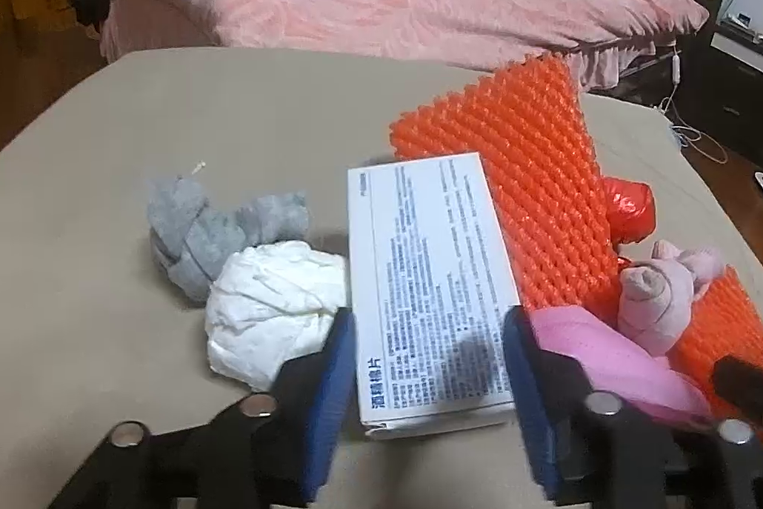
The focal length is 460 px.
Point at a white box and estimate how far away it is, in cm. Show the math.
Location: (435, 293)
Edge pixels: (352, 300), (515, 289)
Apparent size = √((515 − 352)² + (300 − 289)²) = 163 px
Actual size ≈ 5.3 cm
Distance = focal length × actual size / apparent size = 460 × 5.3 / 163 = 15.0 cm
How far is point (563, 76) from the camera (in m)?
0.22
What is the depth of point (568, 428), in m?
0.07
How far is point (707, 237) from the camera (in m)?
0.27
